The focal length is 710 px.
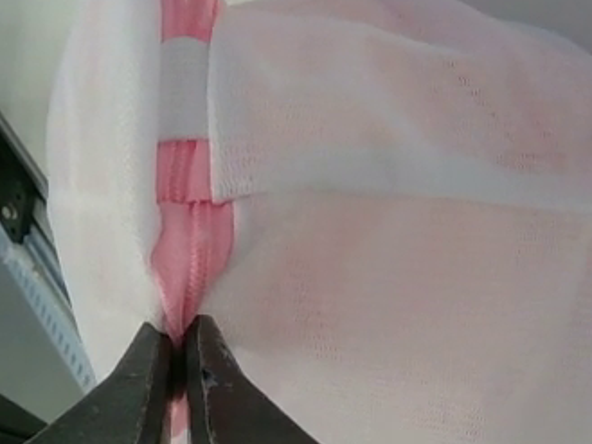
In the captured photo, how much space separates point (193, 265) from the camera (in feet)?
0.438

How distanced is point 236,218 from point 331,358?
4.2 cm

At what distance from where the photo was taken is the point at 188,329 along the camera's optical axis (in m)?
0.132

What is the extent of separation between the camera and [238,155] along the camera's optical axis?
134 millimetres

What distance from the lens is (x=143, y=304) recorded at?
13.6 centimetres

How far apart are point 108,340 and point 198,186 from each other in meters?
0.050

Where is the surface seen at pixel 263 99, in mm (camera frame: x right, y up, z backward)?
(-7, 24, -139)

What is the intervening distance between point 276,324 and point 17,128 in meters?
0.445

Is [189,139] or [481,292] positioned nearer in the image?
[189,139]

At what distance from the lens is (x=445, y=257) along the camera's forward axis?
0.162 metres

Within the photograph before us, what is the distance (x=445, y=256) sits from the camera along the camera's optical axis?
0.161 m

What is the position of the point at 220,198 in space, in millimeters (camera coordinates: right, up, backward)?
(-14, 4, -132)

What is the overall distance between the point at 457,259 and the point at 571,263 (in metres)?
0.030

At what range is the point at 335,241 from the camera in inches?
5.90

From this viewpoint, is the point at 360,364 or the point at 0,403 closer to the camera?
the point at 360,364

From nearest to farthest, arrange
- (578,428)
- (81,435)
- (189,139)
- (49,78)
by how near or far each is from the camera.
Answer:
(81,435)
(189,139)
(578,428)
(49,78)

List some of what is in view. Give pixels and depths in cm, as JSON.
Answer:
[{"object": "pink zip", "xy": [184, 157], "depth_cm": 13.3}]

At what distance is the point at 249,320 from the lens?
0.478ft
